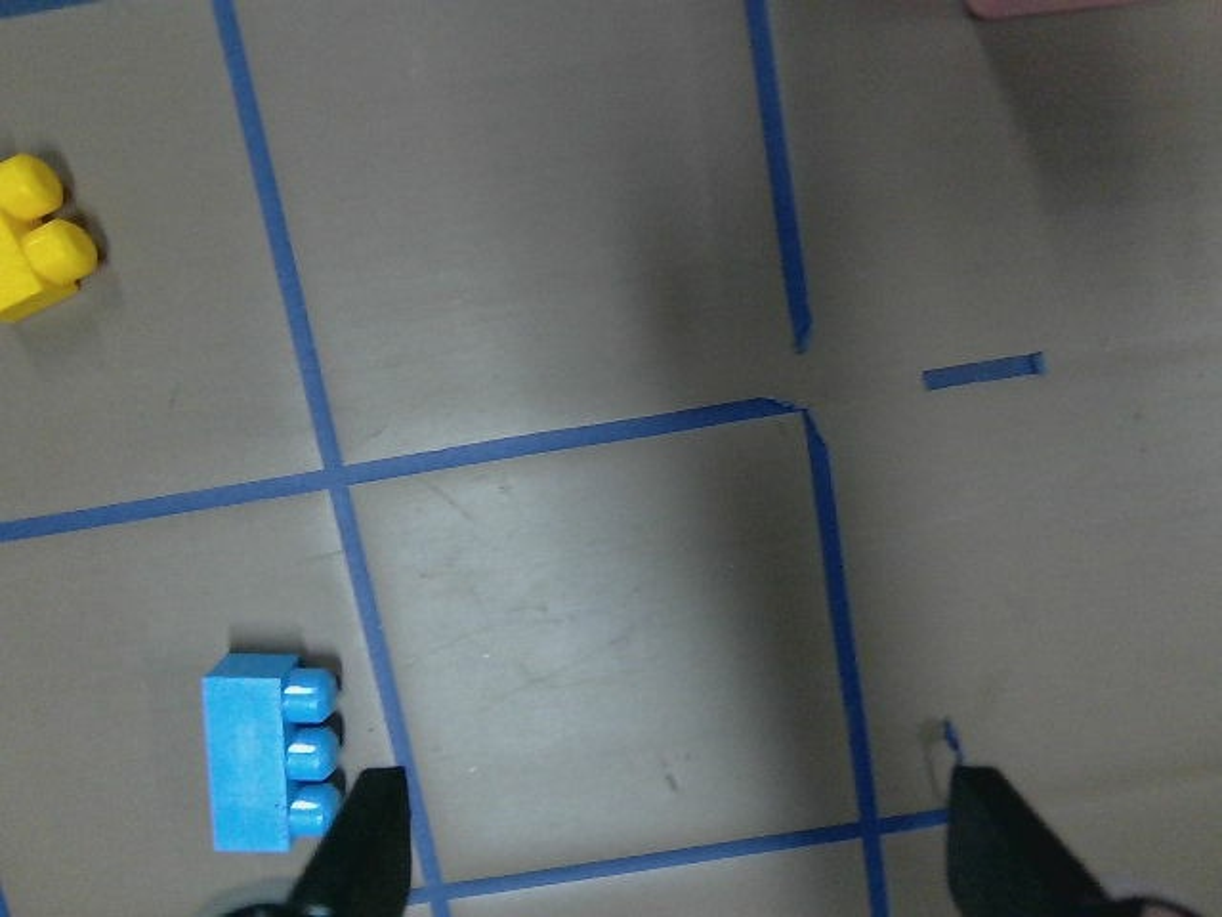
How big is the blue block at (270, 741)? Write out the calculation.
True span ≈ 9.9 cm
Edges: (269, 653), (272, 850)
Span in pixels = √((272 - 269)² + (850 - 653)²) = 197 px
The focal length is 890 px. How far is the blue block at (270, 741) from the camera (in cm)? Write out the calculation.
Distance = focal length × true span / span in pixels = 890 × 9.9 / 197 = 44.7 cm
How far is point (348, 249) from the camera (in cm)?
42.2
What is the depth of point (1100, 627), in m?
0.464
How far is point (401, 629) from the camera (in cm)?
45.8
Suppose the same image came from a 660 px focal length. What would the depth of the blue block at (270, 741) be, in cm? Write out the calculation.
Distance = focal length × true span / span in pixels = 660 × 9.9 / 197 = 33.2 cm
